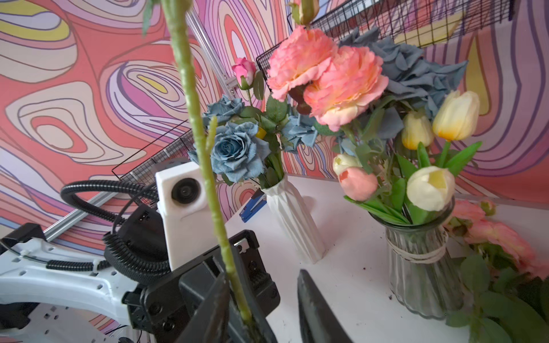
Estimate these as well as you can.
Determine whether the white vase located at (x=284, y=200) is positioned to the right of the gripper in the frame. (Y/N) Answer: Y
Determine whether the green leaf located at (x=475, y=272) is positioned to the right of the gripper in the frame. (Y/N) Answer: Y
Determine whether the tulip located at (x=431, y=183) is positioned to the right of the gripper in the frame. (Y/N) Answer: Y
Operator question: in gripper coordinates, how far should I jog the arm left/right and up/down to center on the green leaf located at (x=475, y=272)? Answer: The in-plane displacement from the gripper axis to the green leaf located at (x=475, y=272) amounts to 328 millimetres right and 178 millimetres down.
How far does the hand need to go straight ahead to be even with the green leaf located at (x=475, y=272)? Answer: 143 millimetres in the pointing direction.
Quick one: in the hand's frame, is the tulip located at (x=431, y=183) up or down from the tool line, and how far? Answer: Estimate: 7 millimetres up.
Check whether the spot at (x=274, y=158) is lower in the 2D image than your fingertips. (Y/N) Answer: N.
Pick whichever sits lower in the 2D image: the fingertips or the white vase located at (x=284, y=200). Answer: In the 2D image, the fingertips appear lower than the white vase located at (x=284, y=200).
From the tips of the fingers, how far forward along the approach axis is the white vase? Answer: Roughly 293 millimetres ahead of the tips.
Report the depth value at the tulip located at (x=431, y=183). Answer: The tulip located at (x=431, y=183) sits about 161 millimetres away.
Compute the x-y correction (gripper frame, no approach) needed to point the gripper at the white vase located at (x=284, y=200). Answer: The in-plane displacement from the gripper axis to the white vase located at (x=284, y=200) amounts to 41 millimetres right and 158 millimetres down.
